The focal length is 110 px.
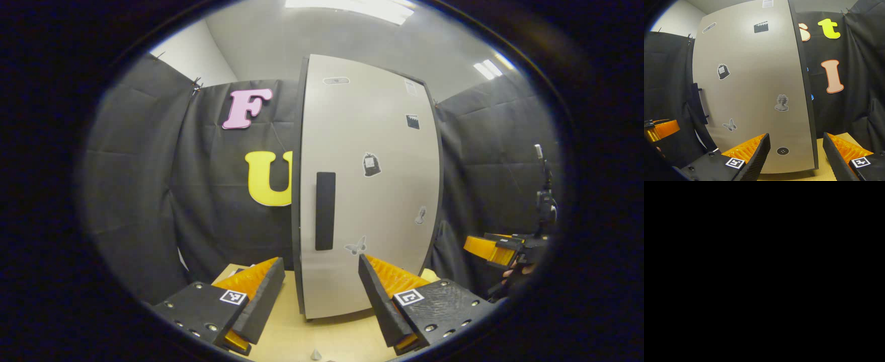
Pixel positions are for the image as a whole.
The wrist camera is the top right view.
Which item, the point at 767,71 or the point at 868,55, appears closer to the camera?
the point at 767,71

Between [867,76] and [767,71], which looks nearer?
[767,71]

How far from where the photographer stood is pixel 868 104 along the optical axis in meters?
0.51

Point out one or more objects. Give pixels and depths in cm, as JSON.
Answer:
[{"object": "door", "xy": [754, 83], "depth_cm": 28.5}]

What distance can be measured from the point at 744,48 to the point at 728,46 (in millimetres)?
60

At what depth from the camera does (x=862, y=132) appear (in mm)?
520

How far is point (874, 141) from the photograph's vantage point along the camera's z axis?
0.39 metres

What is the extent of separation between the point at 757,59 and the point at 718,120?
0.24 m

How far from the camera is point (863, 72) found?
1.693 feet

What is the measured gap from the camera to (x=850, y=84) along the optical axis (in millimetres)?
597

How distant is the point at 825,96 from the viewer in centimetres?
68.3

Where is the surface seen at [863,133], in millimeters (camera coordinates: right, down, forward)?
(719, 401, 510)

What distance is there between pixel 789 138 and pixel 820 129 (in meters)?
0.58

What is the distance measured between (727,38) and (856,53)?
83.5cm

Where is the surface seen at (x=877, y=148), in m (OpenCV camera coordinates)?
(0.745, 0.500, 0.336)

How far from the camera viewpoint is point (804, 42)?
710mm

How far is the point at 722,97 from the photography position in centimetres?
31.0

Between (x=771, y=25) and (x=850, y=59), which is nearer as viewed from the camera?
(x=771, y=25)
